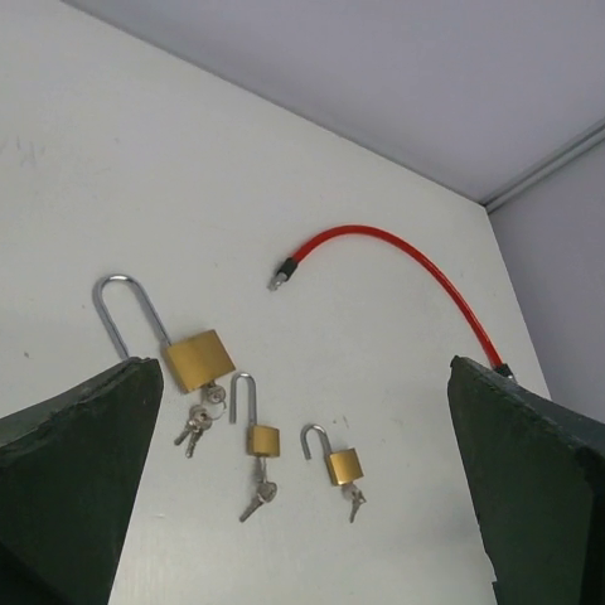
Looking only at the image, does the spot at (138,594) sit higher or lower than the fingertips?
Lower.

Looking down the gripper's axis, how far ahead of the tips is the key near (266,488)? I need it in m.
0.076 metres.

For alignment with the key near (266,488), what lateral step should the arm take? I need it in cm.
Left by 3.3 centimetres.

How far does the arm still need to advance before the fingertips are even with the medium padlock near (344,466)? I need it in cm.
11.5 centimetres.

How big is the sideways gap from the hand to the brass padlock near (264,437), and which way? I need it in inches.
Left by 1.4 inches.

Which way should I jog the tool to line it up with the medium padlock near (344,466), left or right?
Right.

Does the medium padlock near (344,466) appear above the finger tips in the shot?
No.

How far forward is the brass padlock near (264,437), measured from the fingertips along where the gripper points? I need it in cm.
11.8 centimetres.

